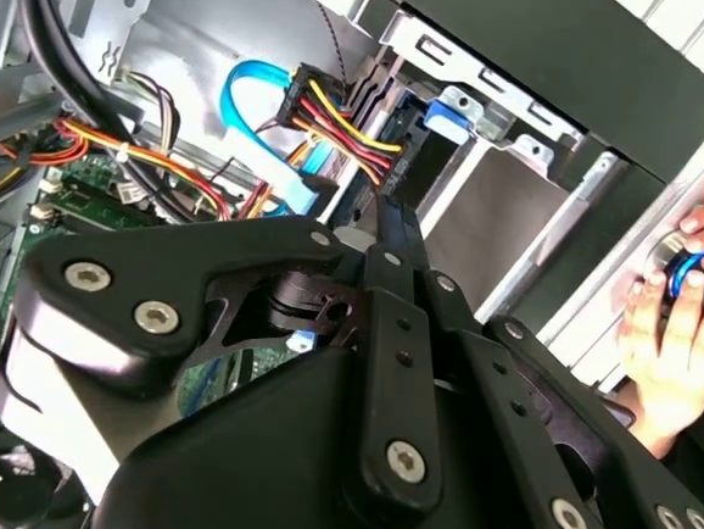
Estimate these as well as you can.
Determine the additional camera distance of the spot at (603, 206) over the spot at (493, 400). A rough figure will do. Around 0.10 metres, I think.
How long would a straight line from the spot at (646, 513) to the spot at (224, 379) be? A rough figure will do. About 0.32 metres apart.
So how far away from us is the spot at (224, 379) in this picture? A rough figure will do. Maybe 0.36 metres.
